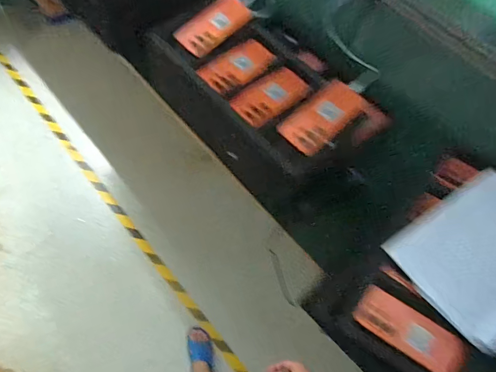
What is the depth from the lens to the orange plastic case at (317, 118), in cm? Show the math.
Edges: (292, 146), (355, 90)
True size across the line of sight: about 17.5 cm
Size in pixels = sqrt((355 - 292)^2 + (146 - 90)^2) = 84 px
Focal length: about 340 px
Distance = focal length * true size / size in pixels = 340 * 17.5 / 84 = 70.8 cm
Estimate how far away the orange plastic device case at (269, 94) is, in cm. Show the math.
Edges: (240, 117), (300, 77)
True size across the line of sight: about 15.9 cm
Size in pixels = sqrt((300 - 240)^2 + (117 - 77)^2) = 72 px
Distance = focal length * true size / size in pixels = 340 * 15.9 / 72 = 75.1 cm
